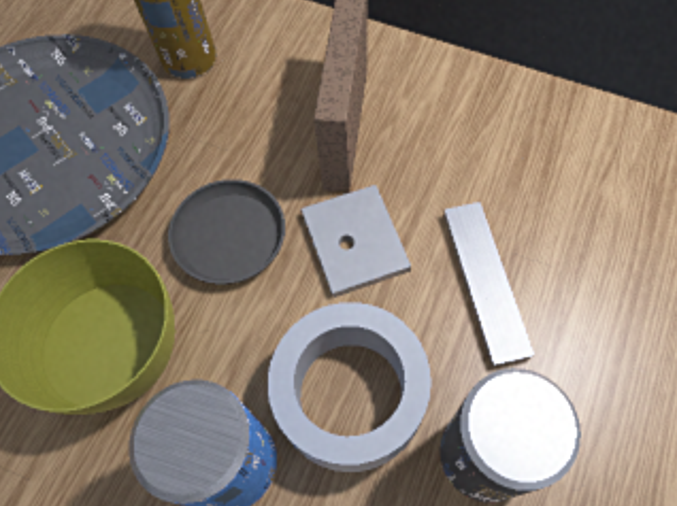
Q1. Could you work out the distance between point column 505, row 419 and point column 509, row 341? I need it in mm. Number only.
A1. 138

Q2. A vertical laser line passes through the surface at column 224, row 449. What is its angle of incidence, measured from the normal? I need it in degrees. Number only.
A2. 1

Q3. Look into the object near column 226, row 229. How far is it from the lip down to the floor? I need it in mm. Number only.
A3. 12

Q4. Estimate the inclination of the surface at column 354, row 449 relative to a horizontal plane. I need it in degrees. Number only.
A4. 0

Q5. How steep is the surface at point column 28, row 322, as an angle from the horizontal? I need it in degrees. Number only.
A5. 76

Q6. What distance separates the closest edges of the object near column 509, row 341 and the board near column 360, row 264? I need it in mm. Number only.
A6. 40

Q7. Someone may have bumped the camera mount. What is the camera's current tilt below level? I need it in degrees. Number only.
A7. 65

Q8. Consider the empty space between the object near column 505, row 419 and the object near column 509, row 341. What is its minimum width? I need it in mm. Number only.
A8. 30

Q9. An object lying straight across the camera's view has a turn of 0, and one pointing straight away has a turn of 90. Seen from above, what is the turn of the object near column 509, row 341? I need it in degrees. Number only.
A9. 78

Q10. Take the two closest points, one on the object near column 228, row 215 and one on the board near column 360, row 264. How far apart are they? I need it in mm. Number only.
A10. 16

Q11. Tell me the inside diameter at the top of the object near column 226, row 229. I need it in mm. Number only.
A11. 90

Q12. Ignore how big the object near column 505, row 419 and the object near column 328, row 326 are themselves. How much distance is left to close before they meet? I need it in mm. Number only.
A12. 18

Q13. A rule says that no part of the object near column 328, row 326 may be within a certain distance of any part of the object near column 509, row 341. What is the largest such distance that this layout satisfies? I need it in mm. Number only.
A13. 53

